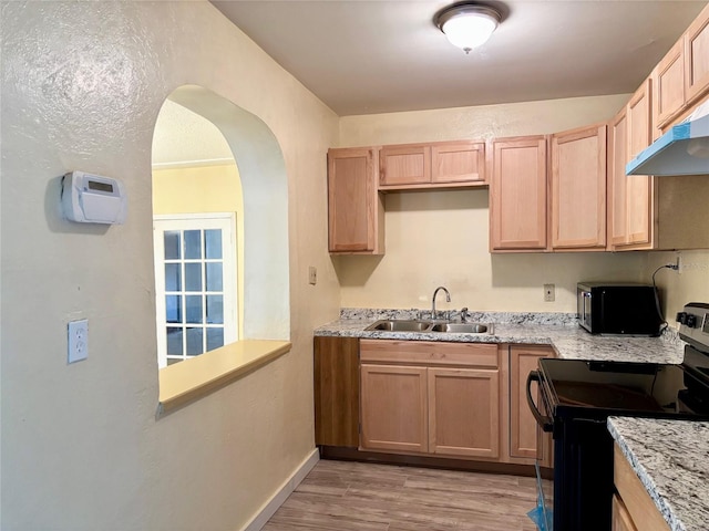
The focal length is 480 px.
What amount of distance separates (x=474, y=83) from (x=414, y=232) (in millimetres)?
1144

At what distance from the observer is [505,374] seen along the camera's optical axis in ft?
9.61

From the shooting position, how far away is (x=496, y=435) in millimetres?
2955

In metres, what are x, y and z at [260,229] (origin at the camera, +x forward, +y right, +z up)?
(2.79, -0.54, 0.21)

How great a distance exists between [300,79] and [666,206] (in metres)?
2.07

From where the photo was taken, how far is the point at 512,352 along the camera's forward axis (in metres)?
2.91

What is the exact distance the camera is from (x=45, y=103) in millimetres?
1272

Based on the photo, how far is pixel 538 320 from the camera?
342 centimetres

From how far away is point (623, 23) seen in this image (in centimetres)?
223

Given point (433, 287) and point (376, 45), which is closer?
point (376, 45)

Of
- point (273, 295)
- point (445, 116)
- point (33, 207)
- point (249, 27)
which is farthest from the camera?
point (445, 116)

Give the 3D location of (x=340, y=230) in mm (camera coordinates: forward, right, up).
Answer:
(3441, -99, 250)

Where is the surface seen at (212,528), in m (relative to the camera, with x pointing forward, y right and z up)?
(2.01, -0.60, -1.10)

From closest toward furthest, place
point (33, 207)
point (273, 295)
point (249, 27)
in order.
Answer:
point (33, 207), point (249, 27), point (273, 295)

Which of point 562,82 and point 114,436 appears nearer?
point 114,436

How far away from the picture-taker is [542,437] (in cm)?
194

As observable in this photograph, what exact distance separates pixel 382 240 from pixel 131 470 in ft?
8.03

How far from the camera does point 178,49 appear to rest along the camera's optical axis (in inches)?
71.6

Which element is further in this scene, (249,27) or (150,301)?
(249,27)

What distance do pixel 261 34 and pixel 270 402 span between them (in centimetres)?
186

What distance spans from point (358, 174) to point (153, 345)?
2.12m

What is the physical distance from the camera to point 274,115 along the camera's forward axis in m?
2.61

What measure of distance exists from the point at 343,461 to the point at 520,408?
1.21 meters
